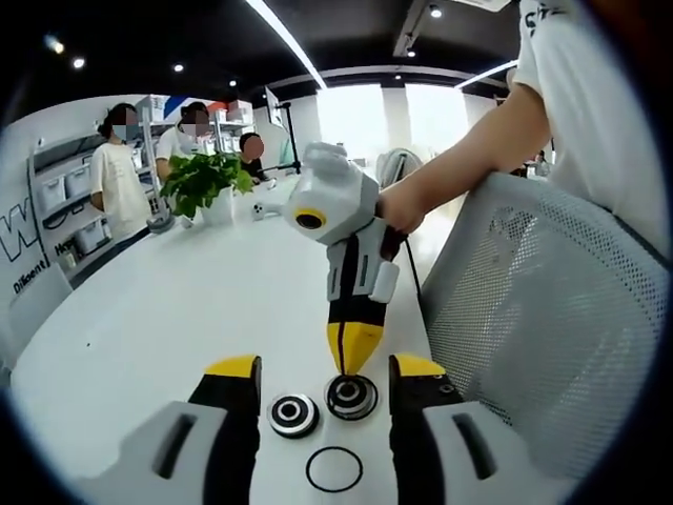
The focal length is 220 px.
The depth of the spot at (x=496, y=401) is 12.2 centimeters.
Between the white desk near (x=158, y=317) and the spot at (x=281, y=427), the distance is 31.4 centimeters.
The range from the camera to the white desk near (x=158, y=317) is 29.4 centimeters.
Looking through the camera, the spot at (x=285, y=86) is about 424.4 centimeters away.
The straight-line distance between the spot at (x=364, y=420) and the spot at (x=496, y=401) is 12.1 centimeters.
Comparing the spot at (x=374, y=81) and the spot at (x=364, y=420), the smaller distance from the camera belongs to the spot at (x=364, y=420).
